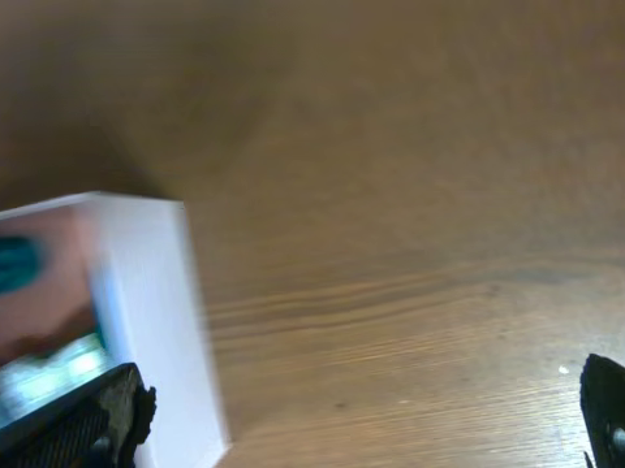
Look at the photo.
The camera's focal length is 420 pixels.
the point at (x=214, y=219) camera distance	12 inches.
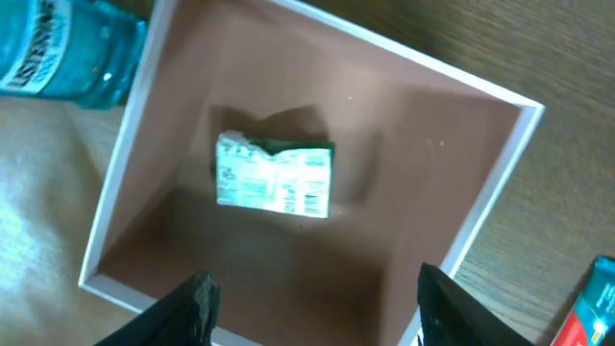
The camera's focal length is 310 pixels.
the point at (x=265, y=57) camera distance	10 inches.
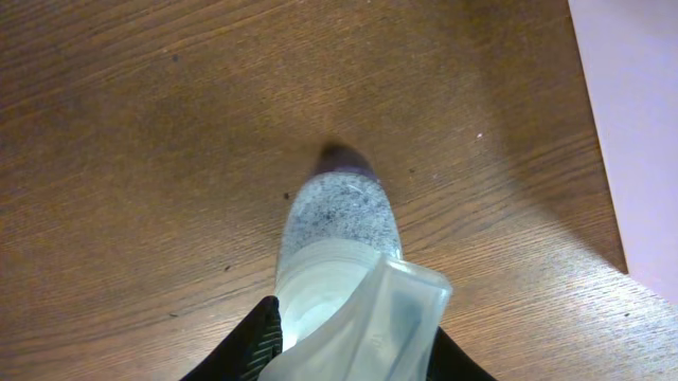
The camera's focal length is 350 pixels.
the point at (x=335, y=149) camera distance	9 inches.
